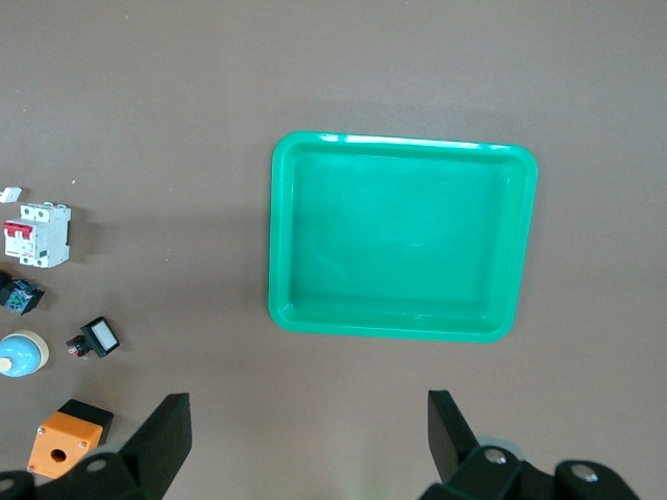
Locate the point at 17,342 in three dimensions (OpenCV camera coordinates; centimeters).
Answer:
(-44.5, 12.7, 55.7)

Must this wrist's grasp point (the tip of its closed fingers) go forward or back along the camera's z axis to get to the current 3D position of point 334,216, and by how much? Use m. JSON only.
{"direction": "forward", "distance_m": 0.378}

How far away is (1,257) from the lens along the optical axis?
0.562m

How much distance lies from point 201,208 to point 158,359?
237 millimetres

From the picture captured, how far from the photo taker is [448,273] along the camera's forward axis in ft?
1.827

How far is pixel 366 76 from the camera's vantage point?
1.649 ft

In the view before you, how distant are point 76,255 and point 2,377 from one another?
0.768 ft

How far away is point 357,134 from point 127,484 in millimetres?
477

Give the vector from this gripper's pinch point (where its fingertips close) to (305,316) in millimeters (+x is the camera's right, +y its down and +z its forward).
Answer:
(-31, 30, 397)

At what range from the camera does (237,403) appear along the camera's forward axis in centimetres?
60.5

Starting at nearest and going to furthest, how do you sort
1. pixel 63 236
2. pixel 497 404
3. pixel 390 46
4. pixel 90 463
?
pixel 90 463
pixel 390 46
pixel 63 236
pixel 497 404

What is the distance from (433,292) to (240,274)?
270mm

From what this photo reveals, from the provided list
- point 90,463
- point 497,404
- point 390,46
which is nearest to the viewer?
point 90,463

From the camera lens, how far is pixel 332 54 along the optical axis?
0.498 meters

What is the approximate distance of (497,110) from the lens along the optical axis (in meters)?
0.509

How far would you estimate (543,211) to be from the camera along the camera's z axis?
53.6 cm

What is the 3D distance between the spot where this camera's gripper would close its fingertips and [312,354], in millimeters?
432

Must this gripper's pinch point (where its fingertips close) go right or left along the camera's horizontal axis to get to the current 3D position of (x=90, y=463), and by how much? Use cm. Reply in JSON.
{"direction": "left", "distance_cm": 5.2}

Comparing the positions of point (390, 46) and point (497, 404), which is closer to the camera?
point (390, 46)

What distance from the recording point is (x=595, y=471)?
0.308ft

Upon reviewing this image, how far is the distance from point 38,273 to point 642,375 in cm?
88.5

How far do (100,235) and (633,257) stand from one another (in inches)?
28.87

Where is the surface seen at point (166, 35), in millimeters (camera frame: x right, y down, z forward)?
(-211, -268, 496)

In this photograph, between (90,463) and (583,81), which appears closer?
(90,463)

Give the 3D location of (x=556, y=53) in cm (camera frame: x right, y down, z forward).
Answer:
(27.1, -24.5, 49.3)

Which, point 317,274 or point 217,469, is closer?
point 317,274

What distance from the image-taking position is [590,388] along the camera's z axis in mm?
591
